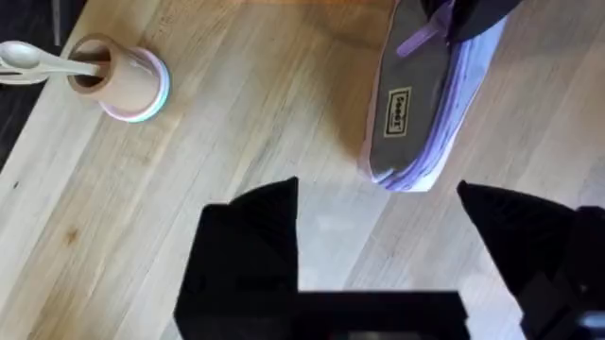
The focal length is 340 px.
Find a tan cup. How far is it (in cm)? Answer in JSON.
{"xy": [127, 90], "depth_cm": 32.7}
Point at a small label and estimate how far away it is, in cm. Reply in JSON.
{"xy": [395, 127], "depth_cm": 26.6}
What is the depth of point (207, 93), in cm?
36.5
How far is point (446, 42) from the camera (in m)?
0.227
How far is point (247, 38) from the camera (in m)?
0.363
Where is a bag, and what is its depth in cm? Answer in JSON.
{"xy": [438, 52], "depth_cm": 23.3}
